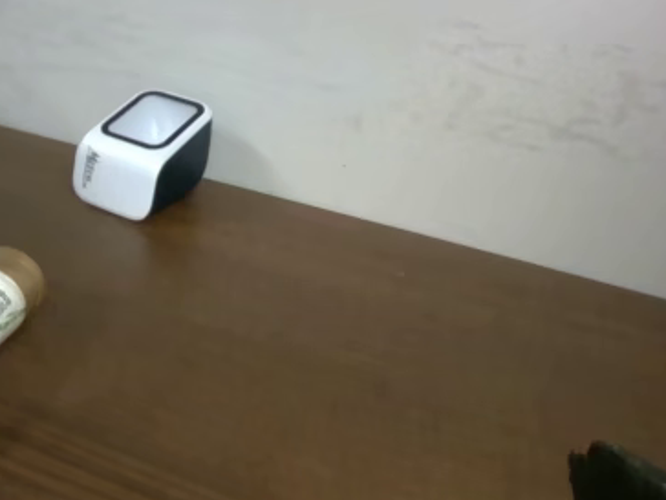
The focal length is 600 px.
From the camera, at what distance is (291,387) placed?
15.02 inches

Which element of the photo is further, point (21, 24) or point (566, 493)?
point (21, 24)

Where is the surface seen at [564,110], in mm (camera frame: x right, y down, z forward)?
(210, -128, 572)

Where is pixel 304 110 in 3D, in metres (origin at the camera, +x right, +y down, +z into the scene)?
(-0.031, -0.142, 0.610)

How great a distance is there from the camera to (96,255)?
1.532 feet

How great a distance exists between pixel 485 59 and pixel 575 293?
0.24 m

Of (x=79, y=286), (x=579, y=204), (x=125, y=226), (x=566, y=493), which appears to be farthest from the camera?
(x=579, y=204)

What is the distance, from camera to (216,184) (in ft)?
2.11

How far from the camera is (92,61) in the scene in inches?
24.57

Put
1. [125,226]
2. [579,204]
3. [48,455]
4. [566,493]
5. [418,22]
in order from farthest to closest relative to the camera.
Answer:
[579,204] > [418,22] > [125,226] > [566,493] > [48,455]

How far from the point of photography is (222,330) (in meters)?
0.42

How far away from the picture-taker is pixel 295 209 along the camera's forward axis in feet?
2.06

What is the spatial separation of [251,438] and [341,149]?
1.182 feet

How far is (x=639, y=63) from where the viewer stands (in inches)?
21.45

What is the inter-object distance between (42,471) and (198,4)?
1.527ft

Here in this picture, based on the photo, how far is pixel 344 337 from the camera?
44.4 cm

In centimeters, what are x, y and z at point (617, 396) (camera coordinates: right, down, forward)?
(20.6, 10.7, 45.8)

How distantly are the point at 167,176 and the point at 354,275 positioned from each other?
0.19 meters

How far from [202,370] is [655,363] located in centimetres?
37.4

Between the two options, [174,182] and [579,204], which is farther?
[579,204]

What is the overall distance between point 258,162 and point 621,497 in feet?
1.92

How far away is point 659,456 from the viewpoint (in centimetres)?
40.6

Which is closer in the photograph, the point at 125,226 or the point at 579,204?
the point at 125,226
